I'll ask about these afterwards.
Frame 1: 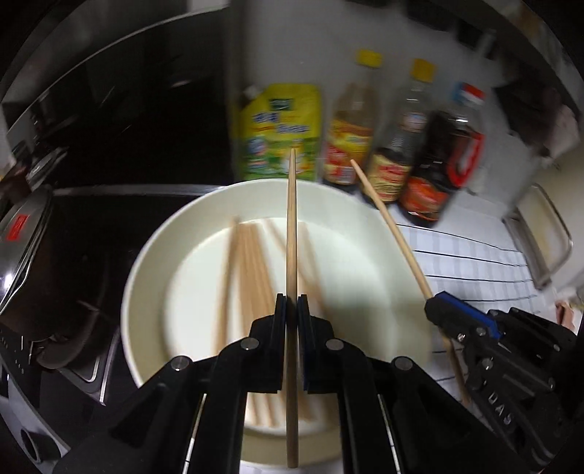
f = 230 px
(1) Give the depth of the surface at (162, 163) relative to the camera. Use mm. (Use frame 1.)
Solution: 321
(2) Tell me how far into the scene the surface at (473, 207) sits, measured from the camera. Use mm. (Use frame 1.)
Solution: 401
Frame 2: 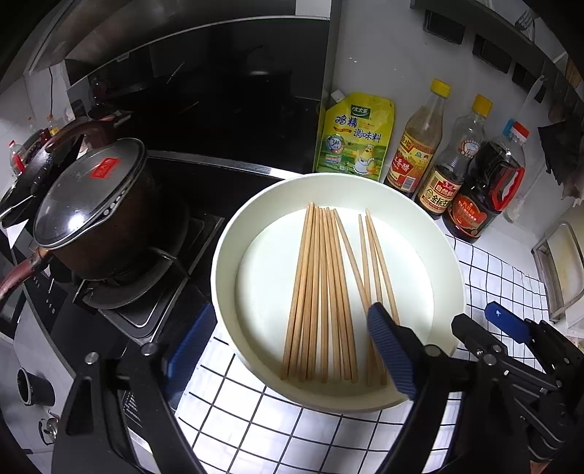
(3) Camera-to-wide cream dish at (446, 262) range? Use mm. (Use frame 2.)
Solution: 243
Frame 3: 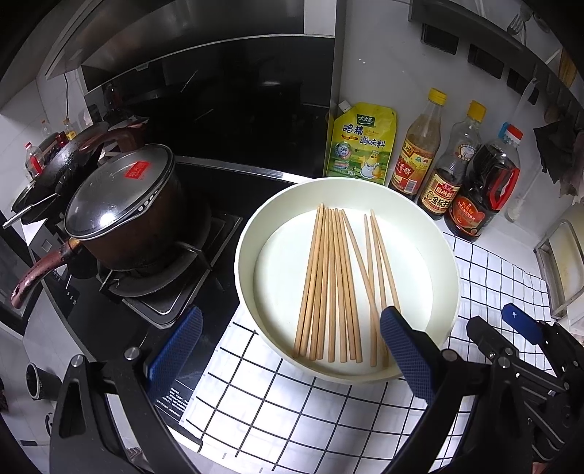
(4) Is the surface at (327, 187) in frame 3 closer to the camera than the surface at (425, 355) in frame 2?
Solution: nope
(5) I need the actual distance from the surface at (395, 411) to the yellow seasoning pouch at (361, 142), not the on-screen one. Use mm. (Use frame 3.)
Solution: 463
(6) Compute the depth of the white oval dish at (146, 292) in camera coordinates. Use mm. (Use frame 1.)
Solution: 190
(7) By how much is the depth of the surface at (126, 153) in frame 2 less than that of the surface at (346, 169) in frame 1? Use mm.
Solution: 122
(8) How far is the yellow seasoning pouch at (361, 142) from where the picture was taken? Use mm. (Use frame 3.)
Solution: 399
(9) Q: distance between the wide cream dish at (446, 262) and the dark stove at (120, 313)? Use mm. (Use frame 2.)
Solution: 454
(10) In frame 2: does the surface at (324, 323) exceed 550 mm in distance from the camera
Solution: nope
